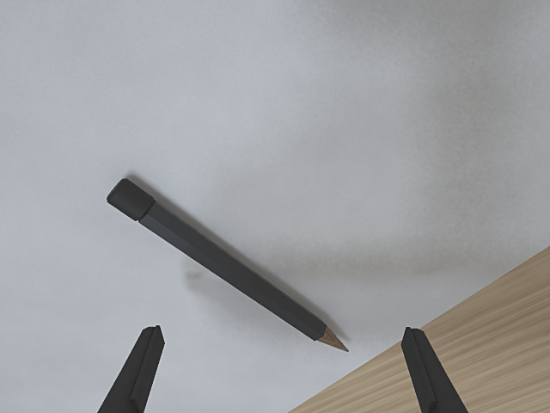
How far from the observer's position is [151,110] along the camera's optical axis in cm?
11.1

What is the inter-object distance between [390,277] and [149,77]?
0.386 feet

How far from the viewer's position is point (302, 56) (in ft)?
0.335

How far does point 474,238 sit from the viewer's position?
14.0cm

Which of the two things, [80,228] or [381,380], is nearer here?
[80,228]

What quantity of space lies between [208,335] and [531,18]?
0.170m

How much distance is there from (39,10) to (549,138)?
0.154 metres

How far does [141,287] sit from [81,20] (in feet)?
0.339

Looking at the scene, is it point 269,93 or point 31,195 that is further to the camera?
point 31,195

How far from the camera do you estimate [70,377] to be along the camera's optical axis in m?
0.197

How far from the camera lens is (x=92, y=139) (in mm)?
117

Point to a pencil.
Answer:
(216, 260)

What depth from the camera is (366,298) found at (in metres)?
0.160

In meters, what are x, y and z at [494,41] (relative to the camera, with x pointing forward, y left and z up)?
(0.100, -0.060, 0.045)

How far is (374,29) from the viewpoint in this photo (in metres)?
0.098

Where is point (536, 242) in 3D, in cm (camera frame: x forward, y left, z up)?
(14.1, -10.1, -1.4)

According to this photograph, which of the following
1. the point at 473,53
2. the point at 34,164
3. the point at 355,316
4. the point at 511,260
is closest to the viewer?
the point at 473,53

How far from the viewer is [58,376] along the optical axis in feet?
0.644
